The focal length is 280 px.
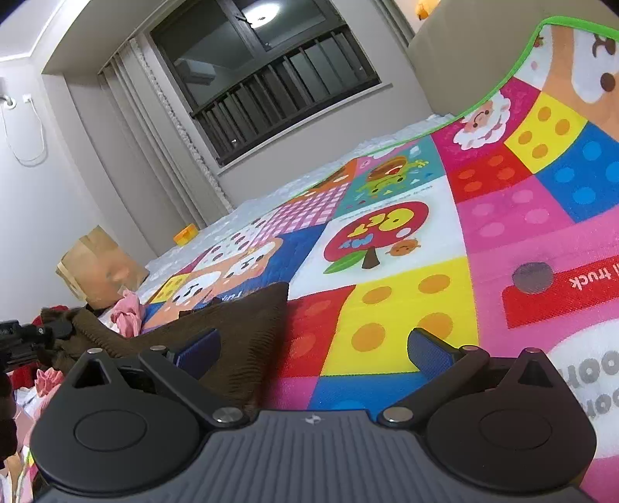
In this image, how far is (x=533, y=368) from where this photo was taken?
0.222 ft

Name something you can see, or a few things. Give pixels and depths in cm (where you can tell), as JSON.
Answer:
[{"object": "paper bag", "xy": [98, 266], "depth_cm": 92.6}, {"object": "sweater", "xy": [240, 325]}, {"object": "mat", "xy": [406, 293], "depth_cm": 19.6}]

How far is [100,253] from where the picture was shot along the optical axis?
0.954 metres

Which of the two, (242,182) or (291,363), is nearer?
(291,363)

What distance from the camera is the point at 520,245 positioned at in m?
0.167

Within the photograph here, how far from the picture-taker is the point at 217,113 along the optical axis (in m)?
2.011

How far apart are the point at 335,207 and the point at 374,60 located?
1.693 meters

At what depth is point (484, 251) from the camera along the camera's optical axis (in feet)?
0.609

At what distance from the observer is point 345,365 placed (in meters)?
0.168

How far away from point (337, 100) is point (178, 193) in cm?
144.5

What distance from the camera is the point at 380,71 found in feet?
5.215

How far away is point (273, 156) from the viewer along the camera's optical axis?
202.0cm

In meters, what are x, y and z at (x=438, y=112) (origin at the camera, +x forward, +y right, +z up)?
(0.893, 0.465, 0.550)

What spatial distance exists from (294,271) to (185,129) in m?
2.192

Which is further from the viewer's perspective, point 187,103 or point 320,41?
point 187,103

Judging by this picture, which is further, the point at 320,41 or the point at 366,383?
the point at 320,41

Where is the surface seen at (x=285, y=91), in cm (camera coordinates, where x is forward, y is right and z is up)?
(188.2, -20.2, 125.9)

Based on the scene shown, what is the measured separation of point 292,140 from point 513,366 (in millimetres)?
2090
